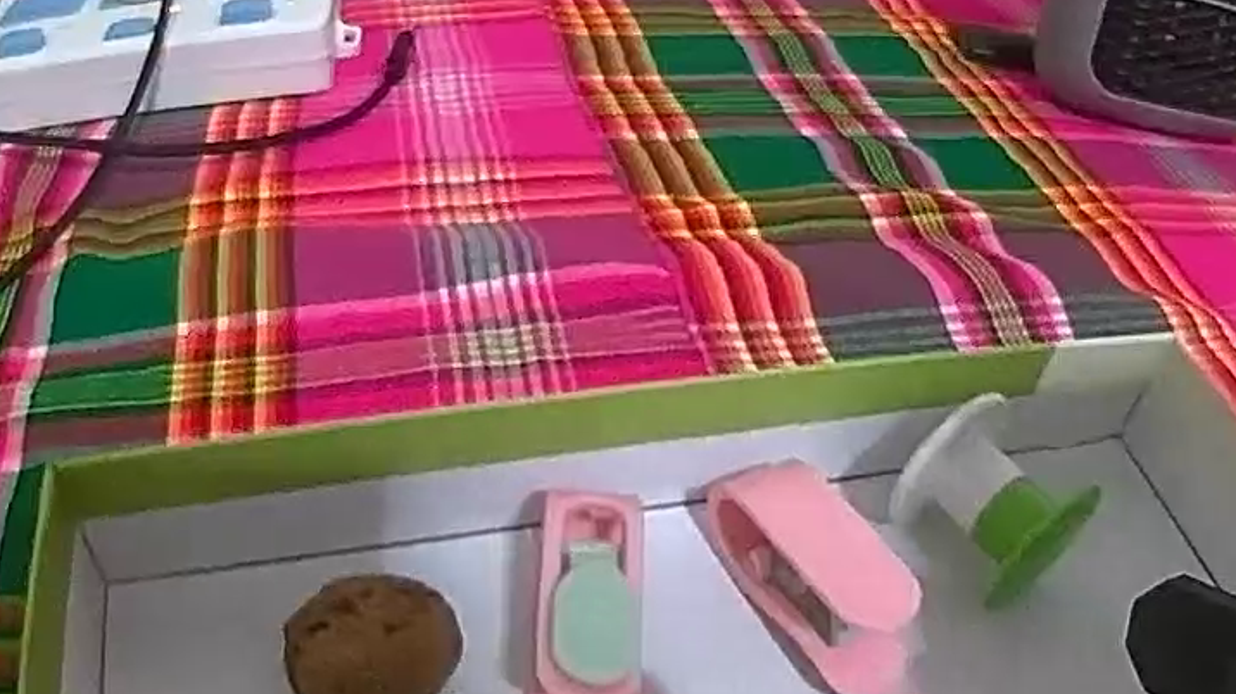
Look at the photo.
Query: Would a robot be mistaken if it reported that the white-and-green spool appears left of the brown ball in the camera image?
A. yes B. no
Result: A. yes
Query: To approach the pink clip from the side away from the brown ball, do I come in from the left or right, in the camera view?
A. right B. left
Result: A. right
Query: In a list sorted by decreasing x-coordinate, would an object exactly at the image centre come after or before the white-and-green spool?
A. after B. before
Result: A. after
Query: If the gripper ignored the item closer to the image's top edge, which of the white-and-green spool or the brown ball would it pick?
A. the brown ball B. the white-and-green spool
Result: A. the brown ball
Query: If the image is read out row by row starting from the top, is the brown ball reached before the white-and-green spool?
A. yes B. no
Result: B. no
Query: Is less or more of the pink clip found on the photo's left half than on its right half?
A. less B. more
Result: A. less
